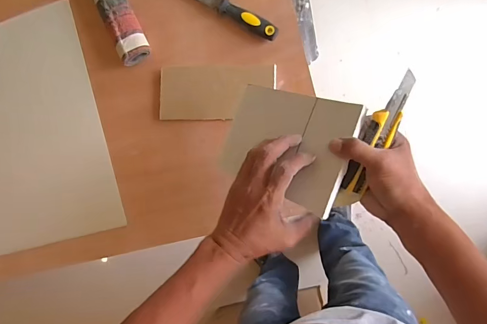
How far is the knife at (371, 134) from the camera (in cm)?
39.6
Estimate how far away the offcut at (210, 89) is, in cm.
60.9
